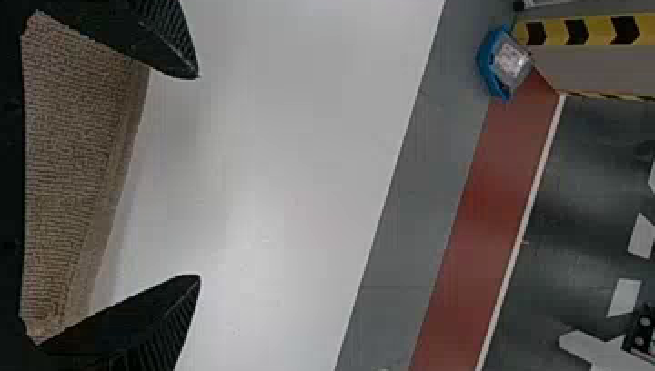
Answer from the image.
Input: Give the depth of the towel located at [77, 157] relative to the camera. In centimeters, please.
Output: The depth of the towel located at [77, 157] is 19.0 cm.
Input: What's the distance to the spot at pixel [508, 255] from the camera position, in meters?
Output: The spot at pixel [508, 255] is at a depth of 2.488 m.
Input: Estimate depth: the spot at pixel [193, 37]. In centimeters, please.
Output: The estimated depth of the spot at pixel [193, 37] from the camera is 20.9 cm.
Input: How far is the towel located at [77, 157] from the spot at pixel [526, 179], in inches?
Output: The direct distance between the towel located at [77, 157] and the spot at pixel [526, 179] works out to 103.2 in.
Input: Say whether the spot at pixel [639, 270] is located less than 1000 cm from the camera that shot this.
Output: Yes.
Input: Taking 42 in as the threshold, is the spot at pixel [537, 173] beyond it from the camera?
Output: Yes.
